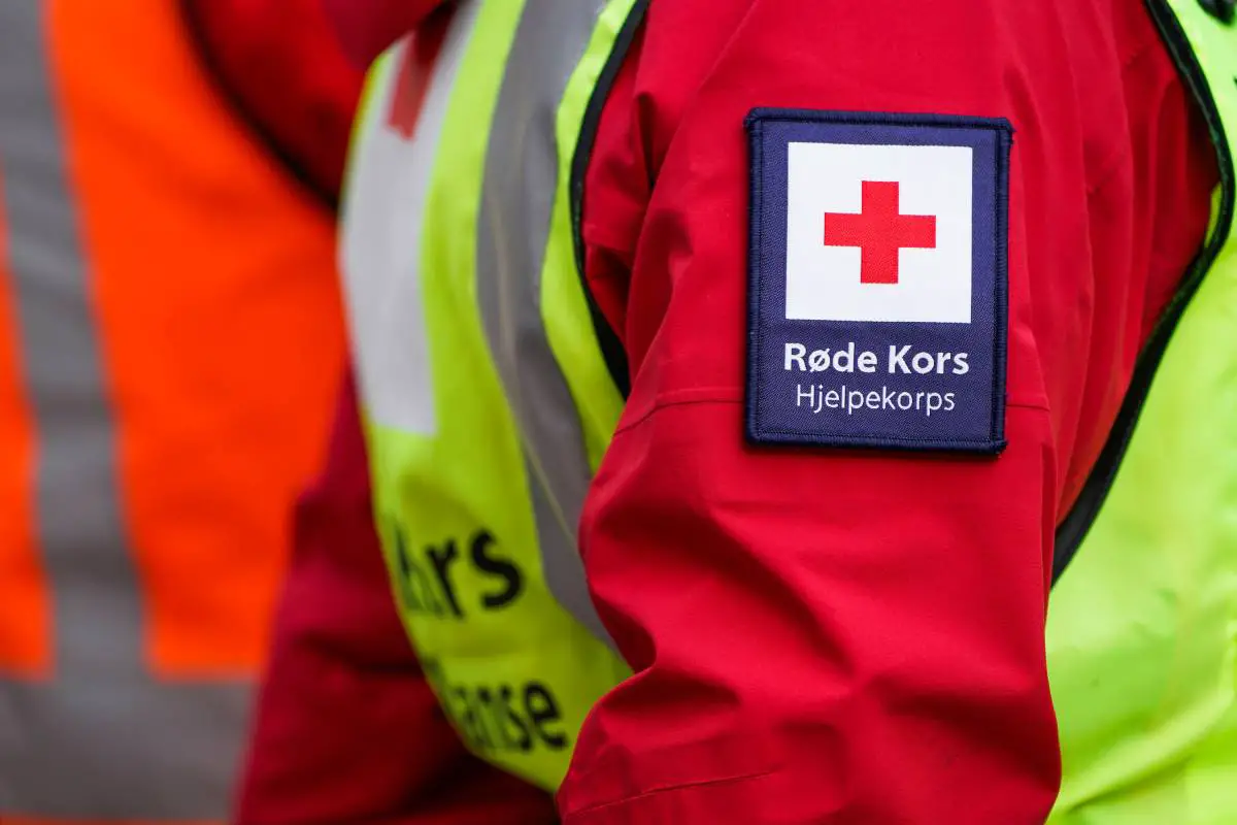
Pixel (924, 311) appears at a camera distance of 0.756 meters.
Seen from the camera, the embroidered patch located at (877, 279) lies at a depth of 0.757 meters.
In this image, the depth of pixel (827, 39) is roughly 0.765 meters.
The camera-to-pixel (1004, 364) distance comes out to 0.754 meters.
